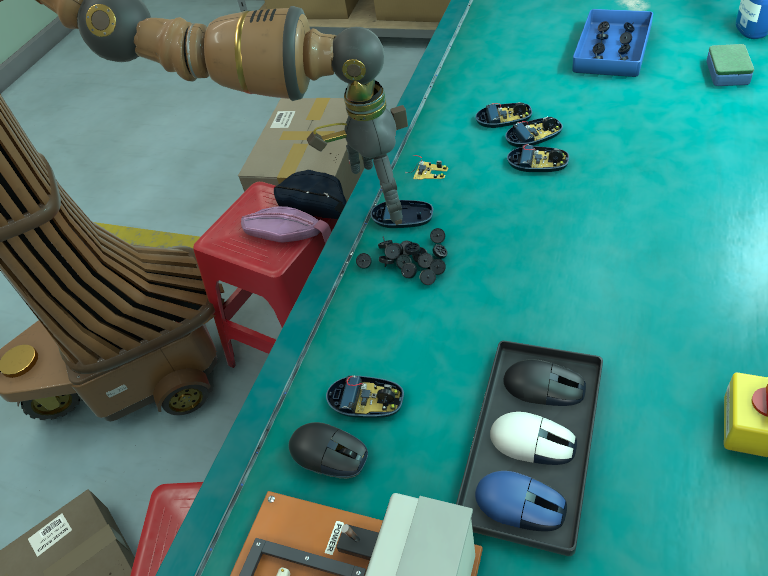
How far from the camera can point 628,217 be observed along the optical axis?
43.81 inches

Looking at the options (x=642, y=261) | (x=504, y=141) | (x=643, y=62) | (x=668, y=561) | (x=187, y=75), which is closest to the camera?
(x=668, y=561)

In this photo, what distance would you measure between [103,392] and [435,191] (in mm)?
1118

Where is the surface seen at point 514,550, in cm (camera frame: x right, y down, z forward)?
(14.9, 29.9, 78.8)

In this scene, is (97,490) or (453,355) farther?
(97,490)

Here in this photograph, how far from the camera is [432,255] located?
3.670 feet

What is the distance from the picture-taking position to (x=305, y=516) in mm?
840

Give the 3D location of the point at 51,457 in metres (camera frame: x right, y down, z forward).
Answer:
(-0.926, 0.472, 1.927)

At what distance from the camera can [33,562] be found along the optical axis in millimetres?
1607

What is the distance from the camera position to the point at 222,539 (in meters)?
0.847

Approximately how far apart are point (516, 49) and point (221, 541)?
3.800ft

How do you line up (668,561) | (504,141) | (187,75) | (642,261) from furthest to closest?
(504,141)
(642,261)
(187,75)
(668,561)

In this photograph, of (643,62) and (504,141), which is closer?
(504,141)

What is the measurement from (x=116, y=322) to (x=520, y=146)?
1.085 m

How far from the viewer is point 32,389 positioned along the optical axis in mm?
1782

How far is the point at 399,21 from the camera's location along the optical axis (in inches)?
122.25

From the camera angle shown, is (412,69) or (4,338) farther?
(412,69)

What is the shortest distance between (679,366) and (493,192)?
0.439m

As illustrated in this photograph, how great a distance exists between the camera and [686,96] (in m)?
1.302

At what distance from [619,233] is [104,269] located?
3.900 feet

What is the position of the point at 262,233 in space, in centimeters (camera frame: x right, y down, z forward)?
(-29.5, -13.2, 167.9)

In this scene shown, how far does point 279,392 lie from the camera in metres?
0.981

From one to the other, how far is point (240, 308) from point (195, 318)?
38.3 centimetres
